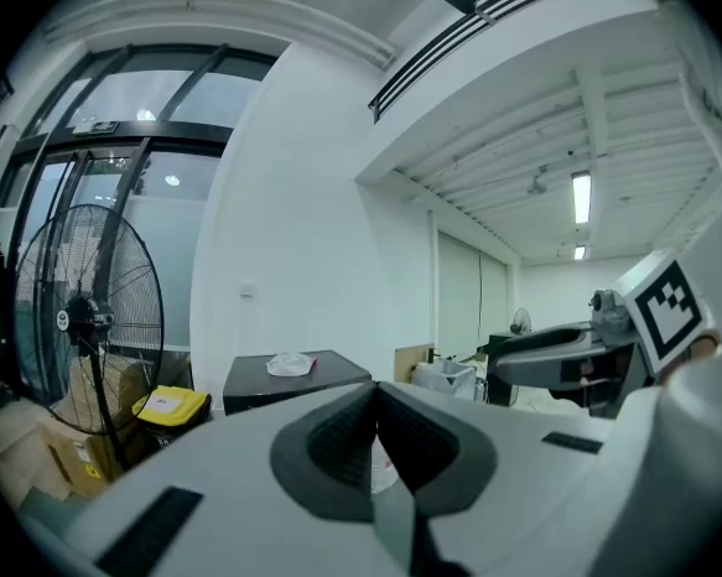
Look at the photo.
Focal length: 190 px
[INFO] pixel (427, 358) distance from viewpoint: 1.98 meters
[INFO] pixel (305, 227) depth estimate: 1.42 meters
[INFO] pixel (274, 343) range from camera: 1.25 meters
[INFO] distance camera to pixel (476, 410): 0.07 meters
